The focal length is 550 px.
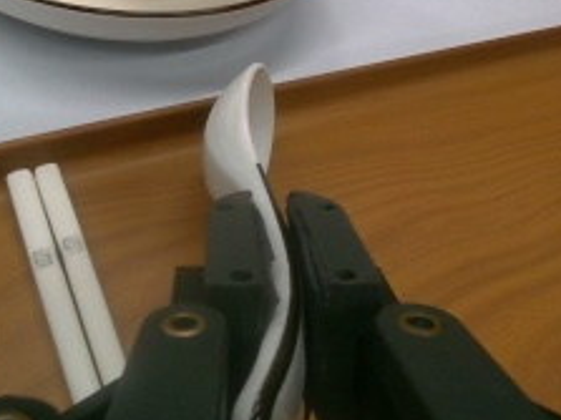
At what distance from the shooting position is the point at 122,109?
18.7 cm

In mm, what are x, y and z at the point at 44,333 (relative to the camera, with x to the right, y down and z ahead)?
(-59, 31, 131)

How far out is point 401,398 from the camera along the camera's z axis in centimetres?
6.5

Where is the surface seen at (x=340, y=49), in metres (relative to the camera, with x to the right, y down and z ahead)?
(0.025, -0.069, 0.239)

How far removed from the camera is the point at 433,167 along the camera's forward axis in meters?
0.202

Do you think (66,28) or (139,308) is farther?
(66,28)

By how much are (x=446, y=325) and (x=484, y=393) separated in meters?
0.014

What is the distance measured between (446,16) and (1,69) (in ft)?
0.676

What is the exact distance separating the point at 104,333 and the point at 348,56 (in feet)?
0.525

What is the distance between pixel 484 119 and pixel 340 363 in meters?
0.173

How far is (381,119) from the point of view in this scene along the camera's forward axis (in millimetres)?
210

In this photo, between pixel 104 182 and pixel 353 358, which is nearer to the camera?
pixel 353 358

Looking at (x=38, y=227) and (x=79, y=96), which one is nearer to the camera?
(x=38, y=227)

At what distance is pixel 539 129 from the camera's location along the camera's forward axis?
0.231 meters

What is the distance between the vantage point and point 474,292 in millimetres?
174

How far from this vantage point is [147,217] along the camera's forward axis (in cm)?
15.8

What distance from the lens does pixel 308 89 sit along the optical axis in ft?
0.649
